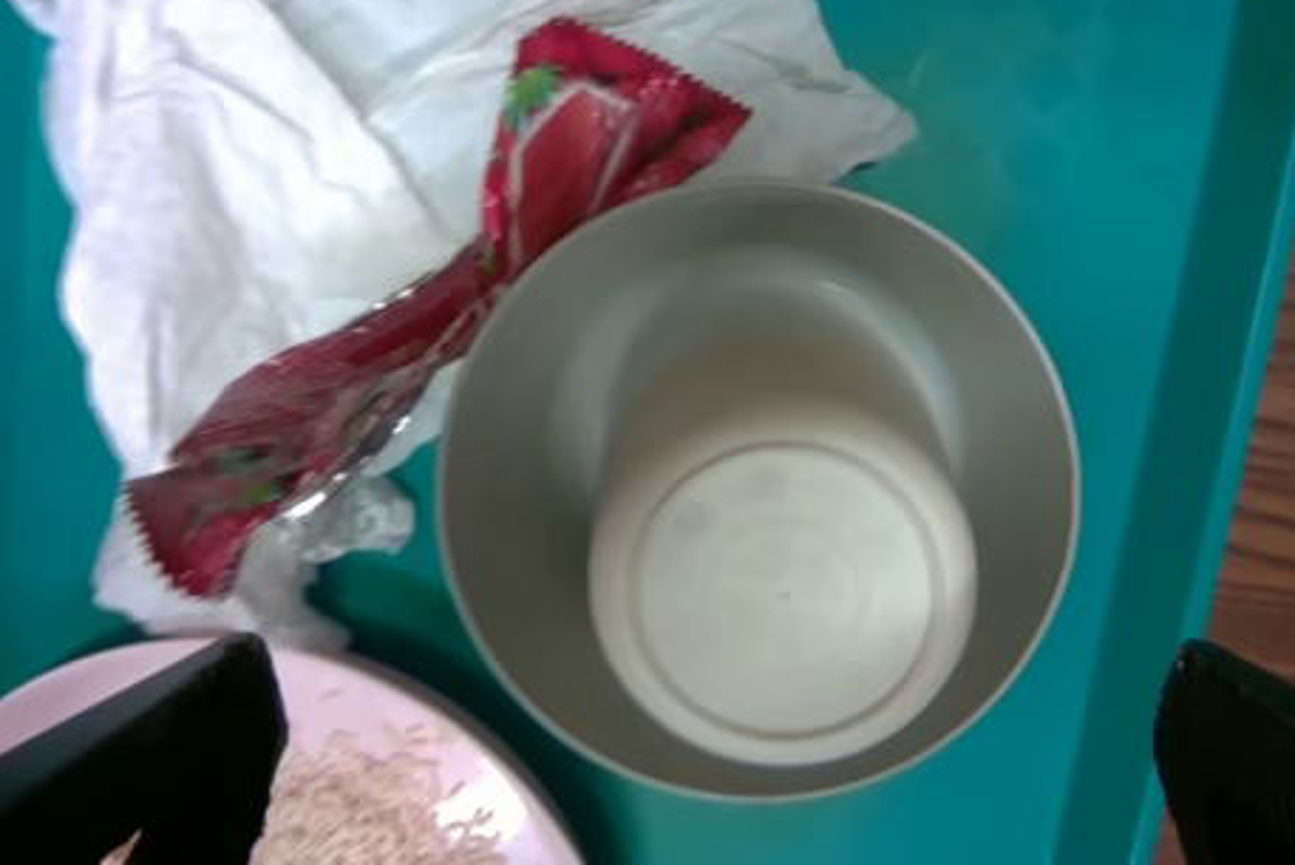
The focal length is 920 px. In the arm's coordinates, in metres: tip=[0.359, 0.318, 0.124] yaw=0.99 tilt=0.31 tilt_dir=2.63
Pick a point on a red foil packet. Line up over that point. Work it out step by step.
Red foil packet: pixel (619, 126)
Spot straight below the gripper: (720, 558)
Error right in the picture ≈ -0.024 m
Error up in the picture ≈ 0.069 m
Picture right, in the arm's axes = (cos(yaw), sin(yaw)) = (cos(0.99), sin(0.99)) = (0.549, 0.836)
Picture up, in the arm's axes = (-sin(yaw), cos(yaw)) = (-0.836, 0.549)
Move = error right × picture right + error up × picture up = -0.024 × (0.549, 0.836) + 0.069 × (-0.836, 0.549) = (-0.071, 0.018) m
Target = tip + move = (0.359, 0.318) + (-0.071, 0.018) = (0.288, 0.336) m
Distance to move = √((-0.071)² + 0.018²) = 0.073 m
Lined up before the move (within 0.02 m)? 0.073 ≥ 0.02, so no
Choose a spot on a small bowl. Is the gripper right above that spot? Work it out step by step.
Small bowl: pixel (758, 338)
Spot straight below the gripper: (720, 558)
Error right in the picture ≈ 0.006 m
Error up in the picture ≈ 0.028 m
Picture right, in the arm's axes = (cos(yaw), sin(yaw)) = (cos(0.99), sin(0.99)) = (0.549, 0.836)
Picture up, in the arm's axes = (-sin(yaw), cos(yaw)) = (-0.836, 0.549)
Move = error right × picture right + error up × picture up = 0.006 × (0.549, 0.836) + 0.028 × (-0.836, 0.549) = (-0.020, 0.020) m
Target = tip + move = (0.359, 0.318) + (-0.020, 0.020) = (0.339, 0.338) m
Distance to move = √((-0.020)² + 0.020²) = 0.028 m
Lined up (within 0.02 m)? 0.028 ≥ 0.02, so no
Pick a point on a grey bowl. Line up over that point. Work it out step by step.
Grey bowl: pixel (599, 299)
Spot straight below the gripper: (720, 558)
Error right in the picture ≈ -0.026 m
Error up in the picture ≈ 0.033 m
Picture right, in the arm's axes = (cos(yaw), sin(yaw)) = (cos(0.99), sin(0.99)) = (0.549, 0.836)
Picture up, in the arm's axes = (-sin(yaw), cos(yaw)) = (-0.836, 0.549)
Move = error right × picture right + error up × picture up = -0.026 × (0.549, 0.836) + 0.033 × (-0.836, 0.549) = (-0.042, -0.004) m
Target = tip + move = (0.359, 0.318) + (-0.042, -0.004) = (0.317, 0.314) m
Distance to move = √((-0.042)² + (-0.004)²) = 0.042 m
Lined up before the move (within 0.02 m)? 0.042 ≥ 0.02, so no
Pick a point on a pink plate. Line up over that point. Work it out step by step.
Pink plate: pixel (347, 699)
Spot straight below the gripper: (720, 558)
Error right in the picture ≈ -0.094 m
Error up in the picture ≈ -0.069 m
Picture right, in the arm's axes = (cos(yaw), sin(yaw)) = (cos(0.99), sin(0.99)) = (0.549, 0.836)
Picture up, in the arm's axes = (-sin(yaw), cos(yaw)) = (-0.836, 0.549)
Move = error right × picture right + error up × picture up = -0.094 × (0.549, 0.836) + (-0.069) × (-0.836, 0.549) = (0.006, -0.116) m
Target = tip + move = (0.359, 0.318) + (0.006, -0.116) = (0.365, 0.202) m
Distance to move = √(0.006² + (-0.116)²) = 0.116 m
Lined up before the move (within 0.02 m)? 0.116 ≥ 0.02, so no
